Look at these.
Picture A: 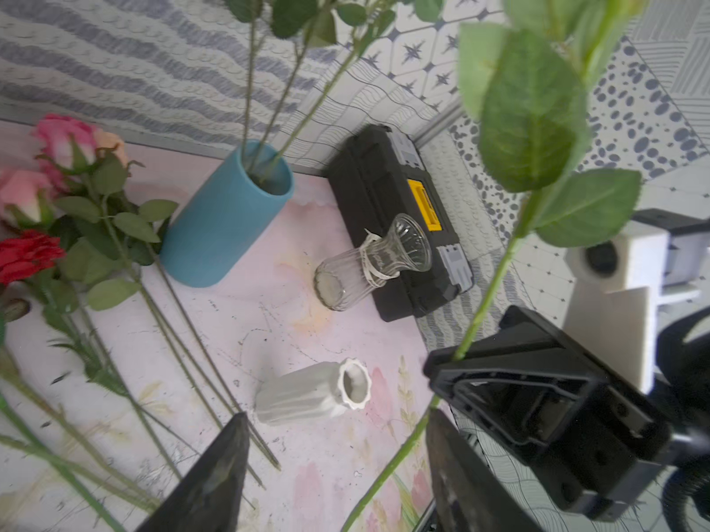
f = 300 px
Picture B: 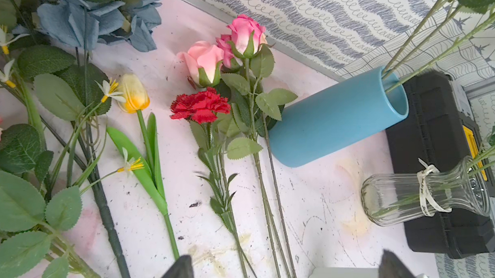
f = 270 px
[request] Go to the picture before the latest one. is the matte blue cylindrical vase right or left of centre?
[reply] left
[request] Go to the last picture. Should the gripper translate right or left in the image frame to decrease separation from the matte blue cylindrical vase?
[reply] right
